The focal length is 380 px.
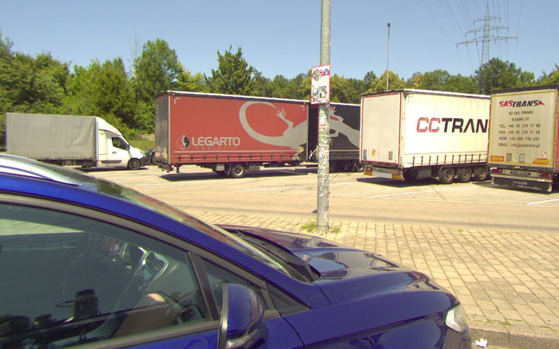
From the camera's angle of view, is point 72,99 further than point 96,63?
No

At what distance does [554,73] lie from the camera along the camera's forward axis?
38088 mm

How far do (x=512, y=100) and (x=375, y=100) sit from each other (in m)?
5.34

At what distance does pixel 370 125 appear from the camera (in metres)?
17.3

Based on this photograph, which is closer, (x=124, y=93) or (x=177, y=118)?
(x=177, y=118)

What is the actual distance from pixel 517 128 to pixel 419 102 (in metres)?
3.85

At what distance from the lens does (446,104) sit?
56.4 feet

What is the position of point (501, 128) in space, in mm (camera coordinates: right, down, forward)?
(9255, -1848, 15930)

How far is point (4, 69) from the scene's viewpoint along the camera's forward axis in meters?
36.4

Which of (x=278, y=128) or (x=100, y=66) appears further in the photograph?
(x=100, y=66)

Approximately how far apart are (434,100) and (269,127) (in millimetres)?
8052

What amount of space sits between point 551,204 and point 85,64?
45.7 m

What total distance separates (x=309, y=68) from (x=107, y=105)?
34897mm

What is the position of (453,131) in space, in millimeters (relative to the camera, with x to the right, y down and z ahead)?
(8019, -1913, 17643)

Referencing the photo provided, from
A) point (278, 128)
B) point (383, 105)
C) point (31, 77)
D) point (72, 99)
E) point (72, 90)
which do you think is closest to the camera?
point (383, 105)

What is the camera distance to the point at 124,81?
36230 millimetres

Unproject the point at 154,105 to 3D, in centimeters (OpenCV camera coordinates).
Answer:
(-623, -329, 1872)

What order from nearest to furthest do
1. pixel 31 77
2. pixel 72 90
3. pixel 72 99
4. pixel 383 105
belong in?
pixel 383 105 < pixel 31 77 < pixel 72 99 < pixel 72 90

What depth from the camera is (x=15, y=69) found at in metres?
36.2

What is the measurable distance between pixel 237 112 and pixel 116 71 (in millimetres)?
23433

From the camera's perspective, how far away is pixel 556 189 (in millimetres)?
15399

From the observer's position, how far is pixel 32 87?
36162 millimetres

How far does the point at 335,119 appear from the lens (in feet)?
72.7
